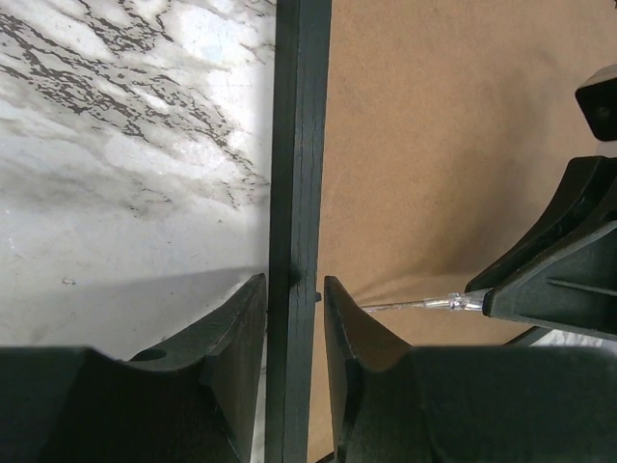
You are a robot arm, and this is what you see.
For my depth test, please say which of pixel 546,147 and pixel 109,90 is the farther object.
Answer:
Pixel 546,147
For my depth test, please say which of pixel 254,146 and pixel 84,82 is the farther object.
Answer:
Pixel 254,146
For my depth test, please say which of pixel 483,278 and pixel 186,445 is the farther object.
Answer:
Pixel 483,278
please estimate depth for pixel 258,298
Measure in meters. Roughly is fine.
Answer:
0.12 m
How much distance lies between pixel 109,90 and pixel 483,278, point to point (meters)? Roughly is fine.
Answer:
0.19 m
